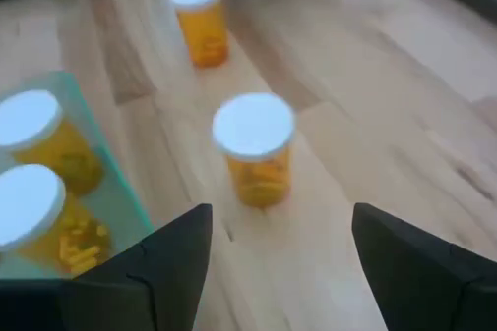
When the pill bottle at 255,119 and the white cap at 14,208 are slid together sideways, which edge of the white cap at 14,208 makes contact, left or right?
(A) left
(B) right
B
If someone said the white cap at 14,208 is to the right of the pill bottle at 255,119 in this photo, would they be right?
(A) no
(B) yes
A
